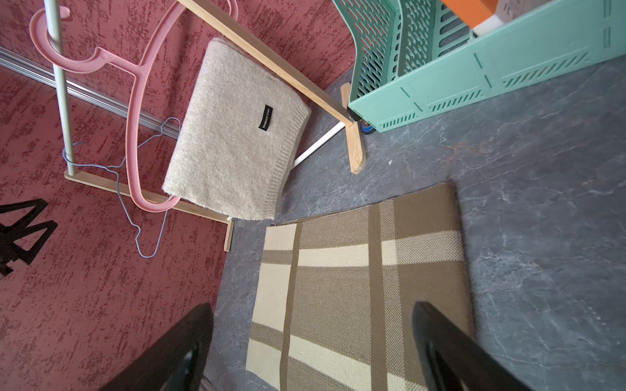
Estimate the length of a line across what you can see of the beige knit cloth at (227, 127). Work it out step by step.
Physical size ≈ 22.0 cm
Edges: (186, 113), (295, 151)
Size in pixels = √((295 - 186)² + (151 - 113)²) = 115 px
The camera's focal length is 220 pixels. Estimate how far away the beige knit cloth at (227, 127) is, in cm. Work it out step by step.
Depth = focal length · physical size / size in pixels = 220 · 22.0 / 115 = 42.1 cm
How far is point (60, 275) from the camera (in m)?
0.573
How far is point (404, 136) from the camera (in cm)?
35.1
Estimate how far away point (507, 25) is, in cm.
19.4
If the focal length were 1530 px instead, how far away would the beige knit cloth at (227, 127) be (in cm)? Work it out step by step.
Depth = focal length · physical size / size in pixels = 1530 · 22.0 / 115 = 292.7 cm
